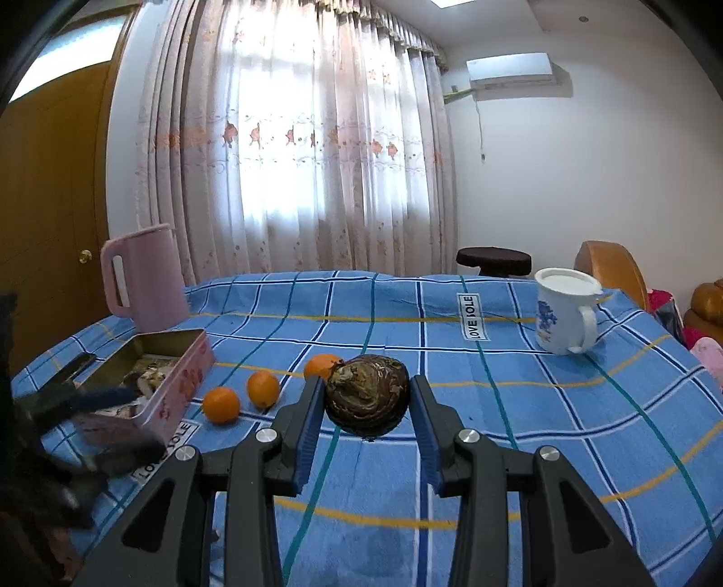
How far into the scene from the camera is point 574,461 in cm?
15.2

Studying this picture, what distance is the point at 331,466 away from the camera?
0.19 metres

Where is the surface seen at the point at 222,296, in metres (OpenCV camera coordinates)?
(-0.305, -0.030, 0.541)

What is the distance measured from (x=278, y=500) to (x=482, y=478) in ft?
0.54

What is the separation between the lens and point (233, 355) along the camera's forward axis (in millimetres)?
361

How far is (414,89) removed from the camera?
1.72 m

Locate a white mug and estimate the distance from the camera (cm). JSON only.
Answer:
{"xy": [564, 316], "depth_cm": 28.1}

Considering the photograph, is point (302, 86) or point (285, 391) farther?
point (302, 86)

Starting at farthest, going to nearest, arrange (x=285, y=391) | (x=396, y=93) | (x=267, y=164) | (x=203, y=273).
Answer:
(x=396, y=93) → (x=267, y=164) → (x=203, y=273) → (x=285, y=391)

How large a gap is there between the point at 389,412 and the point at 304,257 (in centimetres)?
141.7

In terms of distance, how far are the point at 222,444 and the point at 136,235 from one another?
0.46 m

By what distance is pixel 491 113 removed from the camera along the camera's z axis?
1847mm

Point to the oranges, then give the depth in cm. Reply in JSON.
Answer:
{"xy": [262, 387], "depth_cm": 25.5}

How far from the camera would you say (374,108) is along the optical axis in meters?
1.50

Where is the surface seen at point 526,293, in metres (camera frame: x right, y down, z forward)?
(0.266, -0.029, 0.401)

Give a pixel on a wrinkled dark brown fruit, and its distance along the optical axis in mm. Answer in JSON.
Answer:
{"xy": [367, 395], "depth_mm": 108}

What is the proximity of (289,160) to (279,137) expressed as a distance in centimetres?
14.5

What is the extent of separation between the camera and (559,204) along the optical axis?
176.0 cm

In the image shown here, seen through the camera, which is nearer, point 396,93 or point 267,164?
point 267,164

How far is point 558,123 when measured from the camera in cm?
147.6

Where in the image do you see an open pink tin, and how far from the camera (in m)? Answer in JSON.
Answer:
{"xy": [180, 375], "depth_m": 0.252}

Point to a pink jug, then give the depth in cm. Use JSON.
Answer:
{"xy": [144, 275], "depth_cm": 42.8}
